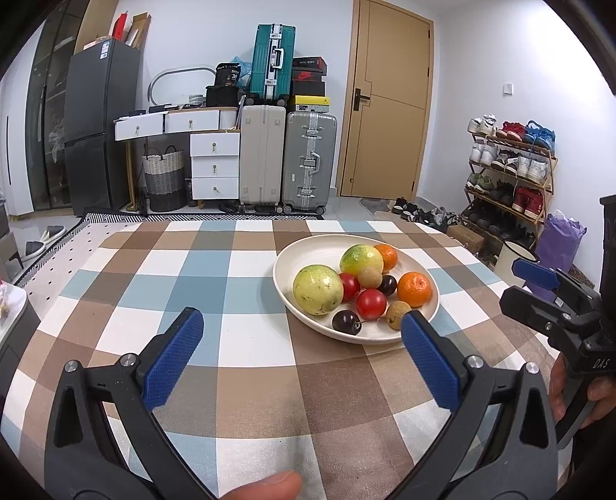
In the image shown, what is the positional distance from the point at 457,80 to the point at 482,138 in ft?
3.002

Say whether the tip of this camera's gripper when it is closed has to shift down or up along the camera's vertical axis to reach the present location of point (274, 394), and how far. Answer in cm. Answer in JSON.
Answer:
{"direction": "down", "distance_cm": 8.4}

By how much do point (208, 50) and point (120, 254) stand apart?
2081 millimetres

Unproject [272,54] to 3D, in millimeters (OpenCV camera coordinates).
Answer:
(-200, -1278, 1242)

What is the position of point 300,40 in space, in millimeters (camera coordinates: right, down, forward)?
(-11, -1815, 1568)

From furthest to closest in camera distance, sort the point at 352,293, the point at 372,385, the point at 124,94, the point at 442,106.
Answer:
the point at 442,106 → the point at 124,94 → the point at 352,293 → the point at 372,385

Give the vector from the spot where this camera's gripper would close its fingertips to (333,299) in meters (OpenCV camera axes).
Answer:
(0.030, 0.019, 0.082)

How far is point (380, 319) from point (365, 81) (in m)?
2.370

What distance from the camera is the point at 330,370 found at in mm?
179

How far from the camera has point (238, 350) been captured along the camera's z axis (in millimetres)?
190

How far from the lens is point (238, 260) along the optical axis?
0.318 meters

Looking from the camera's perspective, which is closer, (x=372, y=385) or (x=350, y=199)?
(x=372, y=385)

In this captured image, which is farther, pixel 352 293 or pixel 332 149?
pixel 332 149

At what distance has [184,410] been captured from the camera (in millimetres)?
127

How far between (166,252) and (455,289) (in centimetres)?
43.4

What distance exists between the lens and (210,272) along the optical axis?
28.7cm

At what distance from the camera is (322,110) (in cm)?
158.8

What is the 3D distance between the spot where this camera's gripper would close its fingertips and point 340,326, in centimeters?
8.9

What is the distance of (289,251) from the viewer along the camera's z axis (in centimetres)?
30.5

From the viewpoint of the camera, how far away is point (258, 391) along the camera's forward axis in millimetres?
156

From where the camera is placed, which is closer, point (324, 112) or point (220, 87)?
point (220, 87)

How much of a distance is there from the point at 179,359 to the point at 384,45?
2.737 meters

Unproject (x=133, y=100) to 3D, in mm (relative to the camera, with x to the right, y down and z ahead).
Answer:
(-1502, -1255, 1430)

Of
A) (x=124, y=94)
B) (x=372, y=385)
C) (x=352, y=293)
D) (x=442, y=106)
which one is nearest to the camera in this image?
(x=372, y=385)

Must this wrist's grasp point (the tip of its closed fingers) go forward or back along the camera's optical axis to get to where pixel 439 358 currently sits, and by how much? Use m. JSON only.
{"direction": "back", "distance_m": 0.063}

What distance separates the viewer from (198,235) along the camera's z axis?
367 millimetres

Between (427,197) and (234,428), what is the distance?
279.0 cm
